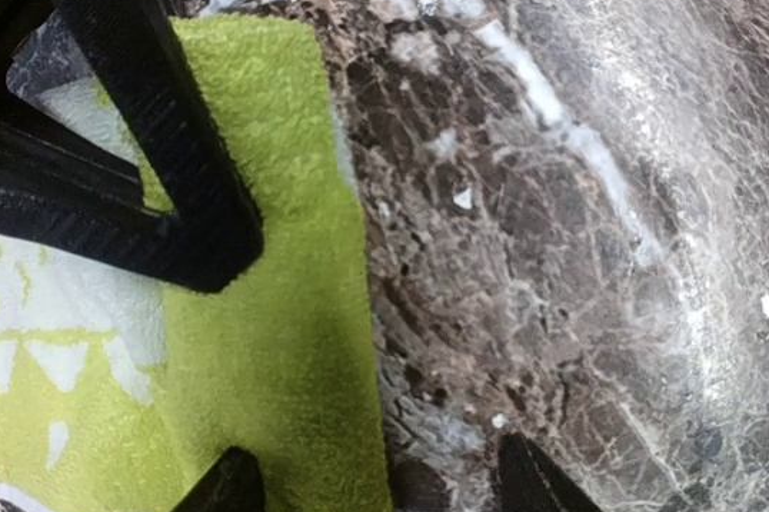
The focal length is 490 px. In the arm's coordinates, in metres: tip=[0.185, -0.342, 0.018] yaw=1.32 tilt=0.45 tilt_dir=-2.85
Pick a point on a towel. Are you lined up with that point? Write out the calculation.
Towel: pixel (105, 382)
Where the gripper would land: (382, 469)
Gap right in the image ≈ -0.066 m
Gap up in the image ≈ 0.014 m
Image right, in the arm's axes = (cos(yaw), sin(yaw)) = (cos(1.32), sin(1.32)) = (0.248, 0.969)
Image up, in the arm's axes = (-sin(yaw), cos(yaw)) = (-0.969, 0.248)
Move = gap right × image right + gap up × image up = -0.066 × (0.248, 0.969) + 0.014 × (-0.969, 0.248) = (-0.030, -0.060) m
Goal = tip + move = (0.185, -0.342) + (-0.030, -0.060) = (0.155, -0.402) m
Length of the move = √((-0.030)² + (-0.060)²) = 0.067 m
Lined up (within 0.02 m)? 0.067 ≥ 0.02, so no
